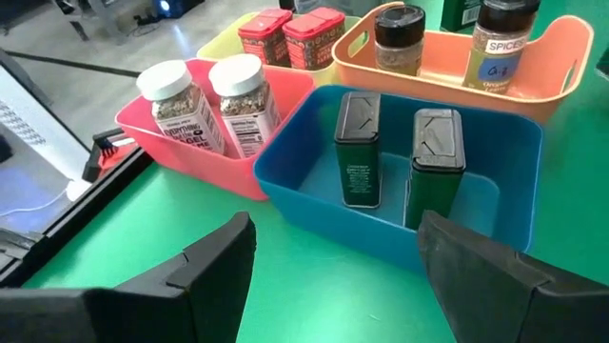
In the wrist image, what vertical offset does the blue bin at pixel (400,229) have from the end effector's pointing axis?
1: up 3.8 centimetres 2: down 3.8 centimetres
2: down 3.8 centimetres
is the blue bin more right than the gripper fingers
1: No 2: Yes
2: Yes
